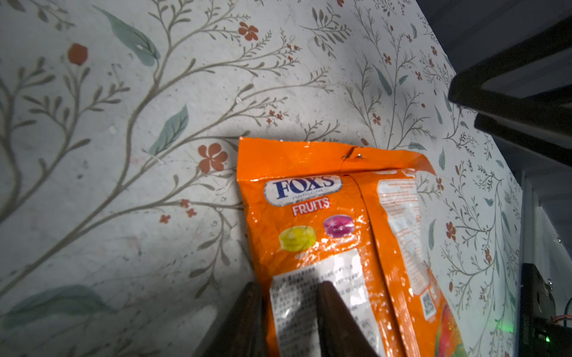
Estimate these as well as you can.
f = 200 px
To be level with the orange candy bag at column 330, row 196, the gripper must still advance 2.3 centimetres.
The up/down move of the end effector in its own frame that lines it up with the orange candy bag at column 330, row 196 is 3.5 centimetres up.
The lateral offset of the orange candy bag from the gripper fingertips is 2.3 centimetres right.
